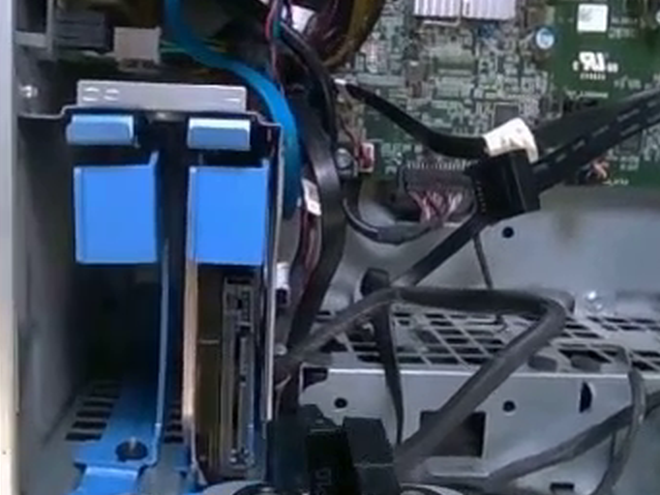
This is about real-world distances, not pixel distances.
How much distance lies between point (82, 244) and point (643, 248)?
279 millimetres

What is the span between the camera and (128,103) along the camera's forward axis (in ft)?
0.635

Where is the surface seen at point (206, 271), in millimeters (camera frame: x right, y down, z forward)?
(-34, 7, 208)

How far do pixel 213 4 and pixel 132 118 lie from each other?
0.090 m

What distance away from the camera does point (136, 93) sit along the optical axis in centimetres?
19.3

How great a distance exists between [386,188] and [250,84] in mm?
118

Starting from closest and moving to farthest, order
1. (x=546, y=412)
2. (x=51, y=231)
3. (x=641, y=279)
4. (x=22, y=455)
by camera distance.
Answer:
(x=22, y=455)
(x=51, y=231)
(x=546, y=412)
(x=641, y=279)

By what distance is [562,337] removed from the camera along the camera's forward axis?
0.332m

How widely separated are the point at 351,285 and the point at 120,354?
0.358 feet

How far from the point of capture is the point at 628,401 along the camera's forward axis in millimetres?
285

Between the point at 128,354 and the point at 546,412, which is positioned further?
the point at 128,354

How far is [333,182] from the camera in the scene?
235 mm

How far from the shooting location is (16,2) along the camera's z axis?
6.96 inches

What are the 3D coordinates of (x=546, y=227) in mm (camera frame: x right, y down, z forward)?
(101, -10, 369)

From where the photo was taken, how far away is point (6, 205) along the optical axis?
0.182 meters

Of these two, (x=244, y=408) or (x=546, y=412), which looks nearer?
(x=244, y=408)

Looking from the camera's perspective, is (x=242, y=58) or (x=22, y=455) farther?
(x=242, y=58)

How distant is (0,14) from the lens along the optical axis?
0.567ft

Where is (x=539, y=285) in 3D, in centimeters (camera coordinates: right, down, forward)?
(9.8, 1.8, 37.3)

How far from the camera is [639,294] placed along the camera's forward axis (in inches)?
14.96

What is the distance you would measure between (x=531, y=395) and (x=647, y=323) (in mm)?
106

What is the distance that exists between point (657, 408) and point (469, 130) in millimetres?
140

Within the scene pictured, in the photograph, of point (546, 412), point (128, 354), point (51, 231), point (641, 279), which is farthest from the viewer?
point (641, 279)
